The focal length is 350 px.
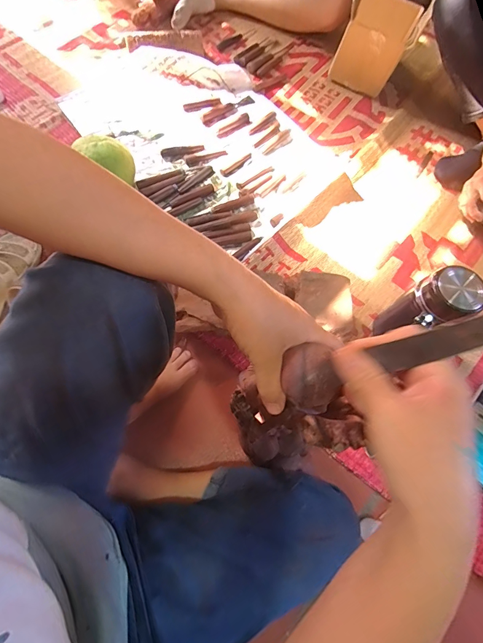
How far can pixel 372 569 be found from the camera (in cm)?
21.7

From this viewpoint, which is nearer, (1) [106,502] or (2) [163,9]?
(1) [106,502]

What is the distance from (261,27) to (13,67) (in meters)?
0.716

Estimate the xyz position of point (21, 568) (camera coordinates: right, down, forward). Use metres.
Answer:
(-0.140, 0.156, 0.226)

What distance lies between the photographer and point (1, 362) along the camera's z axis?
0.934 feet

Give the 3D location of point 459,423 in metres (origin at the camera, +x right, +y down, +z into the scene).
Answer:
(0.121, 0.057, 0.206)

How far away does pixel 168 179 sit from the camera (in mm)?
815

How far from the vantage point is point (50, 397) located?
0.957 feet

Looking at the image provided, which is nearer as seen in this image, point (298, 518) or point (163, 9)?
point (298, 518)

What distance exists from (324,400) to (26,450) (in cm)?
27.4

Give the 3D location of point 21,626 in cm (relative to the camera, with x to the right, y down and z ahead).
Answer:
(-13.0, 17.9, 21.2)

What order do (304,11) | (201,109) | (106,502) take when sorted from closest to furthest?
(106,502) < (201,109) < (304,11)

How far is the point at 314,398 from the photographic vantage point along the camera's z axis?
277 mm

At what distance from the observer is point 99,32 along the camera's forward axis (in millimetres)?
973

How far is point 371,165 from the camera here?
0.886 m

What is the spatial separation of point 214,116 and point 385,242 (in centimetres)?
53.4

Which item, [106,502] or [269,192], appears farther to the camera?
[269,192]

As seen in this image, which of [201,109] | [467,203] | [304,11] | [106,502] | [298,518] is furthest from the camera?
[304,11]

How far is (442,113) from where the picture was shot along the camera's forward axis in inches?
38.90

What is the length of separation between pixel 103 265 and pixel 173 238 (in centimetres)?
5.6

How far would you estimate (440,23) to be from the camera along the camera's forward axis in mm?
757

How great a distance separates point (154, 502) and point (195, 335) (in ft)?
0.952
